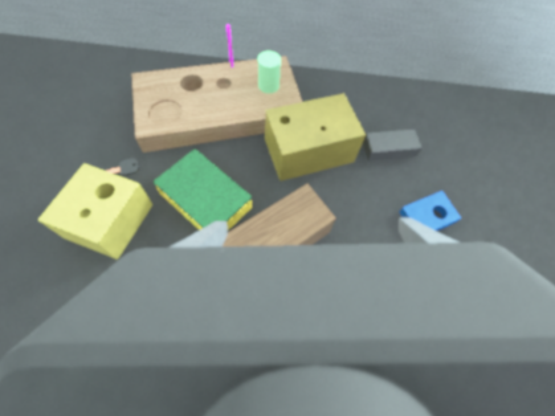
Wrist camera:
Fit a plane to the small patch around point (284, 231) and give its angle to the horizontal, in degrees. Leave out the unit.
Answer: 0
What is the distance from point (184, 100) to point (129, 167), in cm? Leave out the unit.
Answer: 11
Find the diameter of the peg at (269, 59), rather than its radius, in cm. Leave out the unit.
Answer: 3
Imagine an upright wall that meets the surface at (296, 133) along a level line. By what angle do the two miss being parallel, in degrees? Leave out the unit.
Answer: 90
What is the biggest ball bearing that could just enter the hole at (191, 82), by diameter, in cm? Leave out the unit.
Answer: 3
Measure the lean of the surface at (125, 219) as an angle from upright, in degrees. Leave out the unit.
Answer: 0
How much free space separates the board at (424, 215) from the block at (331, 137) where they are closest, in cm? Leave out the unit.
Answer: 9
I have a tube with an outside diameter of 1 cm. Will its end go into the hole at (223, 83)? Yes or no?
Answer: Yes.
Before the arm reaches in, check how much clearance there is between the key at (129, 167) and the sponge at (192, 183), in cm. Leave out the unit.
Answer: 4
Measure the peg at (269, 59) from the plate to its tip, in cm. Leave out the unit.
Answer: 5
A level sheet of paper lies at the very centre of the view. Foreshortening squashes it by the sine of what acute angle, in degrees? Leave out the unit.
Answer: 66
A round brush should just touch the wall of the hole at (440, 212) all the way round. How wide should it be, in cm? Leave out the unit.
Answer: 2
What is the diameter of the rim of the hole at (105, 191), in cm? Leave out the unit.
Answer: 2
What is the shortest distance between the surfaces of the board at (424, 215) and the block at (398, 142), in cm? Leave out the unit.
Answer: 6
